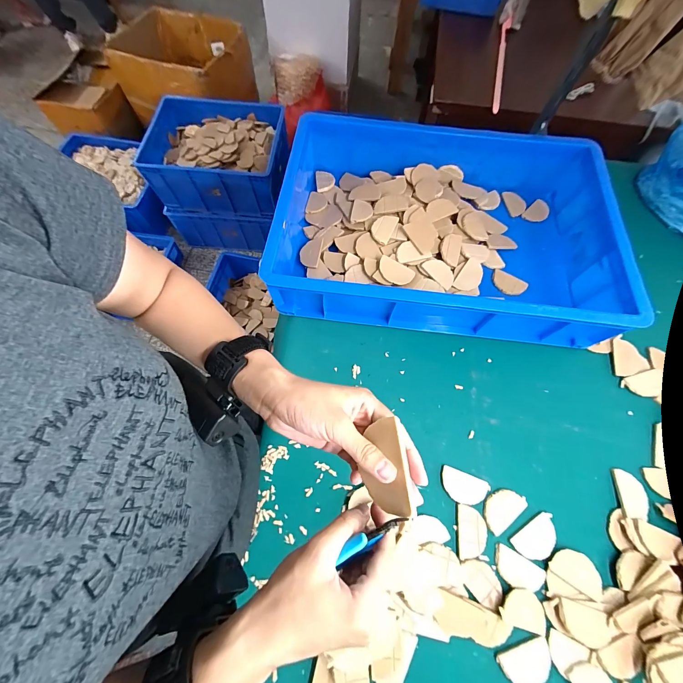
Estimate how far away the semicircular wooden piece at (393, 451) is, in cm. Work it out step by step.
Opposite edges: (381, 417), (399, 517)
Real size ≈ 7.9 cm
Size in pixels = √((399 - 381)² + (517 - 417)²) = 102 px
Focal length ≈ 300 px
Depth = focal length · real size / size in pixels = 300 · 7.9 / 102 = 23.2 cm
